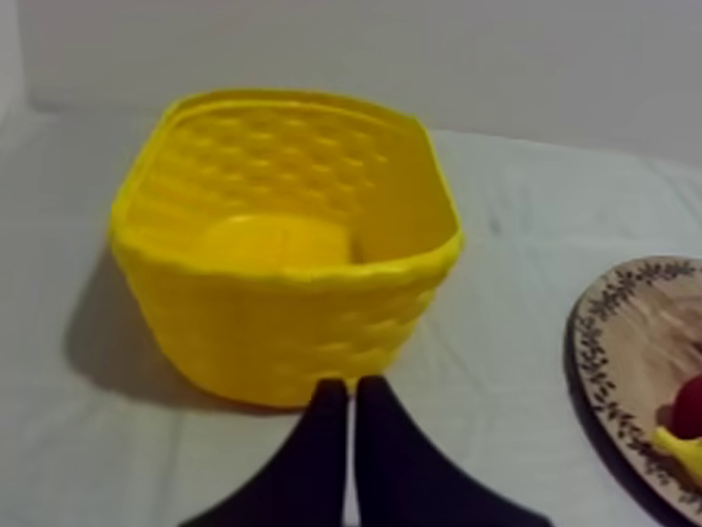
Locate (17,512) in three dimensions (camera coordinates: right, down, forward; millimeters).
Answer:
(-179, 134, 270)

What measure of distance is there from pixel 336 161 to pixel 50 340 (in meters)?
0.26

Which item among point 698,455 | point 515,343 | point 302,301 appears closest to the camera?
point 302,301

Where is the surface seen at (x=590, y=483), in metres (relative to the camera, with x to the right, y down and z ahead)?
(0.145, 0.132, 0.328)

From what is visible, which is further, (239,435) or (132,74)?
(132,74)

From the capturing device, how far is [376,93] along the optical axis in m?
0.68

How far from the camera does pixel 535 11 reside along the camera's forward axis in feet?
2.07

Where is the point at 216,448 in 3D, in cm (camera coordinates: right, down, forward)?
(-7.6, 10.5, 32.7)

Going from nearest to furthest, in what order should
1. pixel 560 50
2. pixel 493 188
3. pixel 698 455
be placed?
pixel 698 455, pixel 493 188, pixel 560 50

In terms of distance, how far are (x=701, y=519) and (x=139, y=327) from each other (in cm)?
38.5

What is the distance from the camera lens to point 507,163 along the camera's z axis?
66.0 centimetres

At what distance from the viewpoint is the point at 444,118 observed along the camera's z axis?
70.2 centimetres

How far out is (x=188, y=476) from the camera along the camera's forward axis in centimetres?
30.9

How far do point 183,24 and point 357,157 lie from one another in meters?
0.30

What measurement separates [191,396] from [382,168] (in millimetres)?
232

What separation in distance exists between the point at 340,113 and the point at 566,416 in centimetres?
28.4

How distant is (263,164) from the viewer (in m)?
0.49

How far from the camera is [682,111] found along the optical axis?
702 millimetres

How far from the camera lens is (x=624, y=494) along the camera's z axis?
0.32 m

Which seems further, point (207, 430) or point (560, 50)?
point (560, 50)

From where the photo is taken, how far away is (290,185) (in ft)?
1.65

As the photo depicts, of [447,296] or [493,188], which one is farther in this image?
[493,188]

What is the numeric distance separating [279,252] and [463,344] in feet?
0.54
